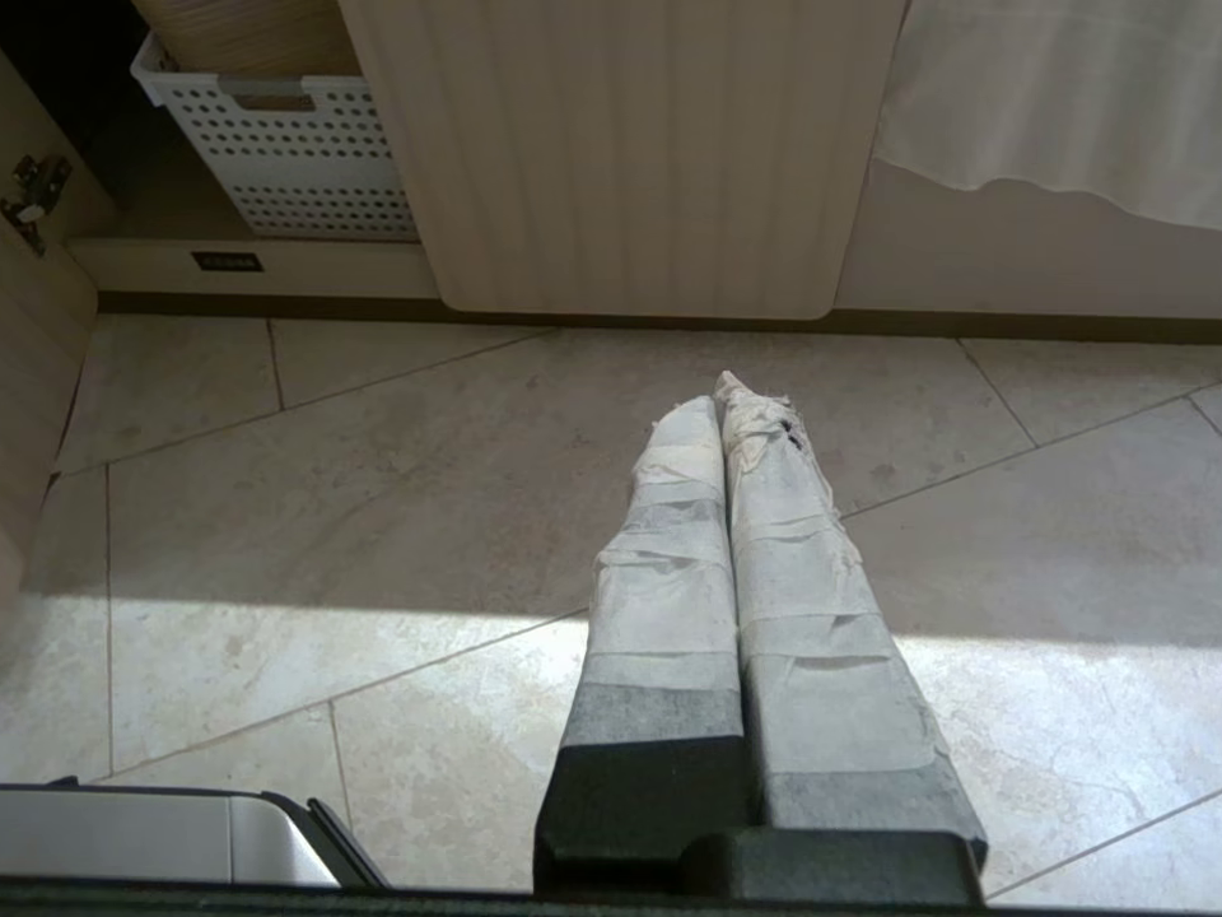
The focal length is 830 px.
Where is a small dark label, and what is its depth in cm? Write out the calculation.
Location: (211, 259)
Opposite edges: (195, 260), (259, 262)
Apparent span = √((259 - 195)² + (262 - 260)²) = 64 px
Real span ≈ 7.0 cm
Depth = focal length · real span / apparent span = 830 · 7.0 / 64 = 90.8 cm
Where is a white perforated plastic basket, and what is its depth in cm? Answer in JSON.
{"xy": [302, 167], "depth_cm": 84.2}
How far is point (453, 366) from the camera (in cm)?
92.3
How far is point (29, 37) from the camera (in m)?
0.933
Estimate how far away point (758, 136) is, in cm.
68.1
